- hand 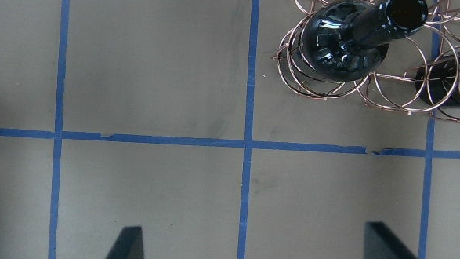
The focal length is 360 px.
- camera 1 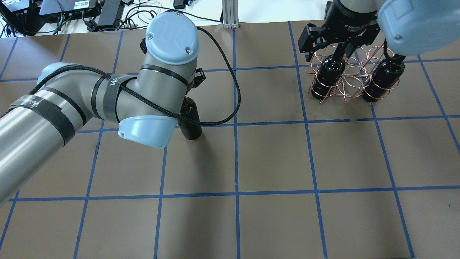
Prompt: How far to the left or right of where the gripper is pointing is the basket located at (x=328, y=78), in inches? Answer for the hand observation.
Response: 3.1 inches right

